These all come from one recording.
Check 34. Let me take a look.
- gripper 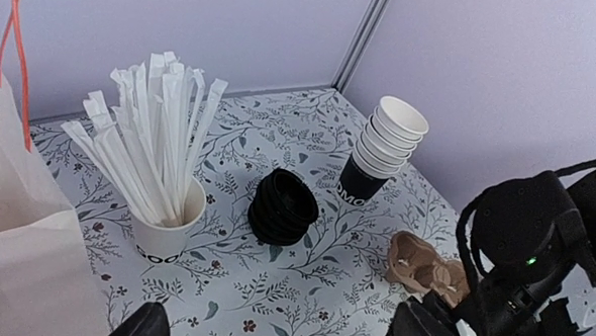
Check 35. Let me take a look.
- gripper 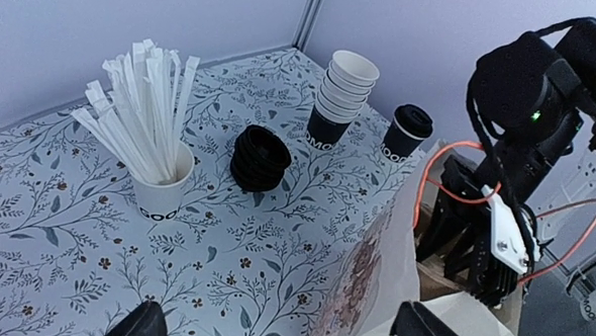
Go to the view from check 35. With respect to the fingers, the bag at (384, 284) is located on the right.
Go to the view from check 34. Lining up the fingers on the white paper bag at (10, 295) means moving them 0.142 meters left and 0.039 meters down.
